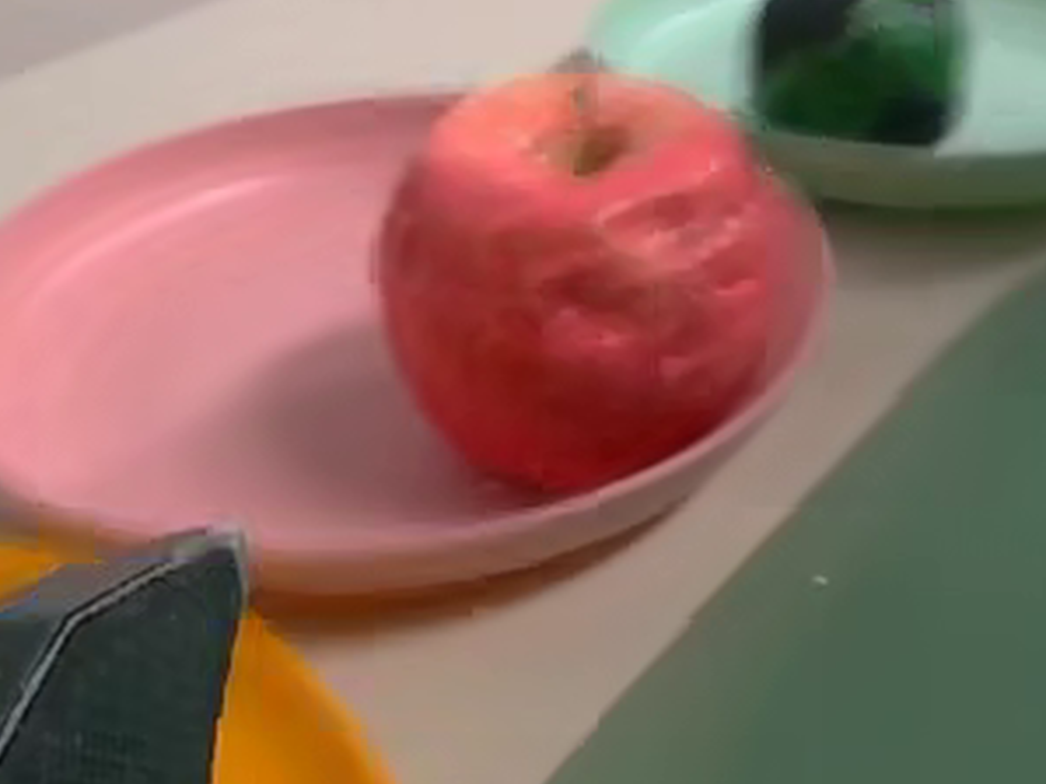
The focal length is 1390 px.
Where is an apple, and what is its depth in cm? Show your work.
Position in the image: (589, 278)
Opposite edges: (427, 417), (734, 126)
Size in pixels = √((734 - 427)² + (417 - 126)²) = 423 px
Actual size ≈ 7.9 cm
Distance from the camera = focal length · actual size / size in pixels = 1390 · 7.9 / 423 = 26.0 cm
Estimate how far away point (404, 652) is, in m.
0.240
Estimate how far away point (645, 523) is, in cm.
26.8
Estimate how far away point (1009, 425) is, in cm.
28.7
